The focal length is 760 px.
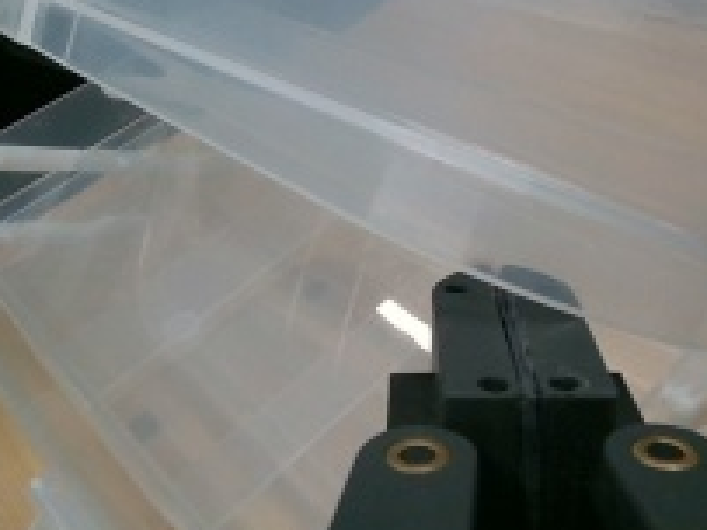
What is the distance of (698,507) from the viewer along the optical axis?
59 mm

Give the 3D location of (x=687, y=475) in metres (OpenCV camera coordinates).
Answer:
(0.029, 0.019, 0.063)

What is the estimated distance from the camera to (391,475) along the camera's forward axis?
67 mm

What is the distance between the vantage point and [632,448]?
0.068 metres

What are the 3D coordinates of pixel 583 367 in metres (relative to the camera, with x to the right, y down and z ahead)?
(0.026, 0.011, 0.082)

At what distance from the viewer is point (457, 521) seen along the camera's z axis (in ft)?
0.196

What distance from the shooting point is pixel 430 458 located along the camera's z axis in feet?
0.231

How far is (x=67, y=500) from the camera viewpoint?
9.94 inches

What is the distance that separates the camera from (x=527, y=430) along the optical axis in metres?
0.077

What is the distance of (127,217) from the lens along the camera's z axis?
397 mm

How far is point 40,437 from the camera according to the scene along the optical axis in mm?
278

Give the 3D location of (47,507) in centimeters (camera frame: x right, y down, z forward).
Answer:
(-9.8, 7.8, 25.4)
